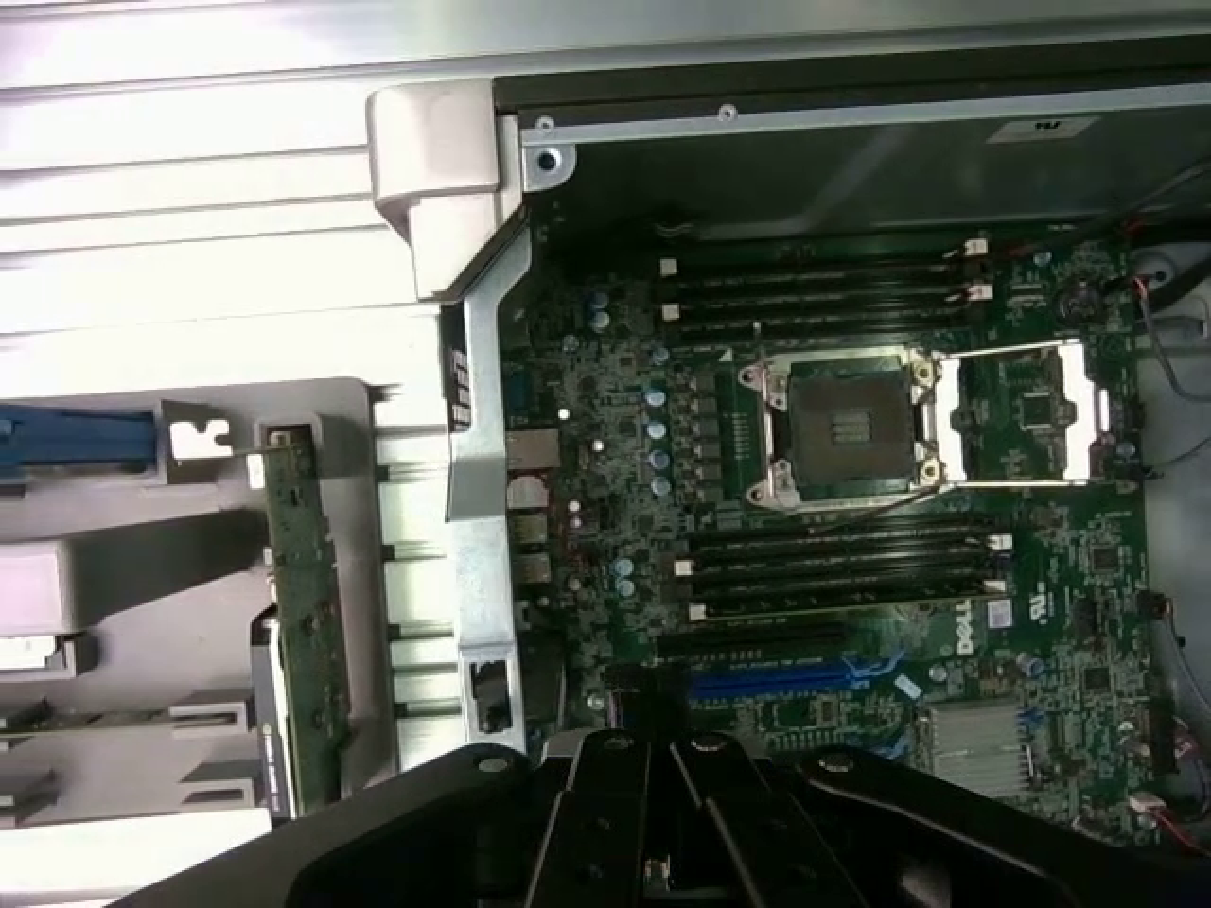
Suppose two copies of the processor chip at (852, 420) slid sideways at the same speed in opposite directions. Which way, left or right, is the one that exits the photo last going? -> Left
Would tapping the processor chip at (852, 420) from the left move it closer to the middle of the image? -> No
